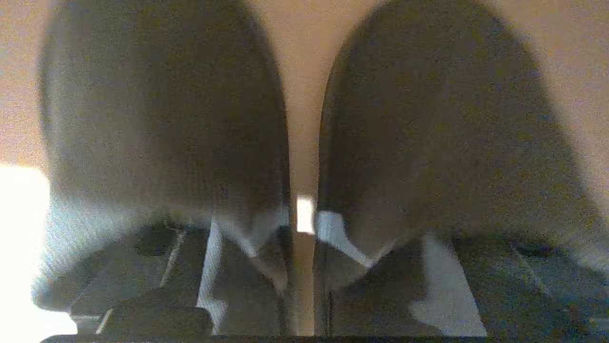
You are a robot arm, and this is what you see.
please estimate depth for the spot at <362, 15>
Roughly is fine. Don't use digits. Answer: One hundred thirty millimetres
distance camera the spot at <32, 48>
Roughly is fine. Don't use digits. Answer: One hundred twenty-four millimetres
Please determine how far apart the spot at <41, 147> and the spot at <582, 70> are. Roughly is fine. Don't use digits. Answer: Two hundred thirty-three millimetres
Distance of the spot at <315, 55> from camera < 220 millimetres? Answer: Yes
